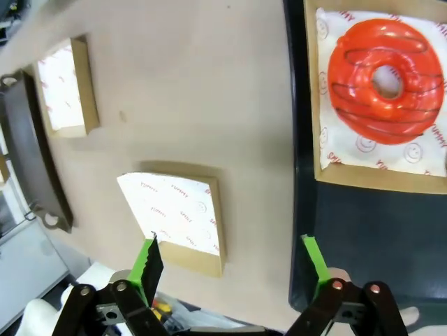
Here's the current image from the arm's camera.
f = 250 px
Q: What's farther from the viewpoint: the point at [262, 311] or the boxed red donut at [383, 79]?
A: The point at [262, 311].
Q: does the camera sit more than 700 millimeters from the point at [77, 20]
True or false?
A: False.
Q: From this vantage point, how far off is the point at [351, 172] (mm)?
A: 192 millimeters.
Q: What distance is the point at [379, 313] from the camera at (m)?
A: 0.067 meters.
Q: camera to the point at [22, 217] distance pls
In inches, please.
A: 115.8 inches.
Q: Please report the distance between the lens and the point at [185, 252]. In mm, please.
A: 360 millimeters.
